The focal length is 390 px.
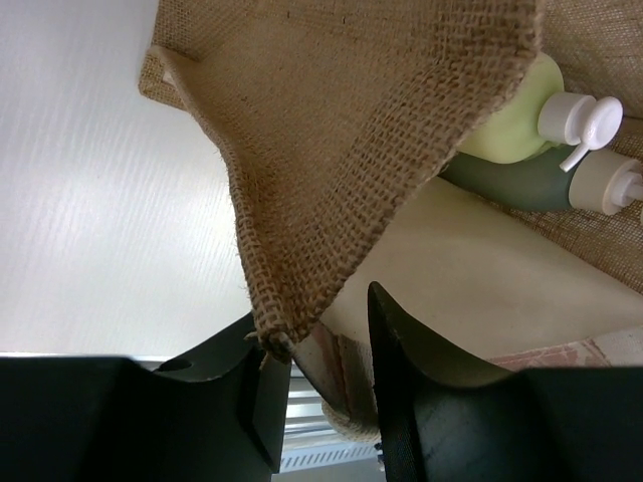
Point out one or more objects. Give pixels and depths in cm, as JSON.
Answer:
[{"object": "grey-green bottle", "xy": [512, 183], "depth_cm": 31.6}, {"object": "pale green pump bottle", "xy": [517, 121], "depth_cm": 25.5}]

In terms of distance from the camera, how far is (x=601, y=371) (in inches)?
1.32

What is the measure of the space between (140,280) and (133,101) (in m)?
0.13

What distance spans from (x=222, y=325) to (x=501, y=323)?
240 millimetres

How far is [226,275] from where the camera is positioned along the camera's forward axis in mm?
340

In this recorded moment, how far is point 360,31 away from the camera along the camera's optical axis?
0.12 metres

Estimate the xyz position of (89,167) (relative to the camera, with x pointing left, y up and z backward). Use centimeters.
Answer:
(15.8, 5.0, -25.9)

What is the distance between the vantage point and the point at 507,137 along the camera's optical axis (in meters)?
0.26

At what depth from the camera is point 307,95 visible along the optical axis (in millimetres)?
134

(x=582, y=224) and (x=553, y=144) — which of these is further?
(x=582, y=224)

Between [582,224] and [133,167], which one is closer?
[133,167]

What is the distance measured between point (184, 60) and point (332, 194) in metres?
0.19

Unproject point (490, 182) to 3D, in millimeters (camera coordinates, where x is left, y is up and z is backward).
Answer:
(-140, 51, -333)

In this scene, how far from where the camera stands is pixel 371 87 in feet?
0.35

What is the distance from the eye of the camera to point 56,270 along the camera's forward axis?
0.27 metres

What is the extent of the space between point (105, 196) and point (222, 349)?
0.23 meters

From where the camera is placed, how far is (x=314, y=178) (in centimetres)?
10.7

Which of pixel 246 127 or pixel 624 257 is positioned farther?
pixel 624 257
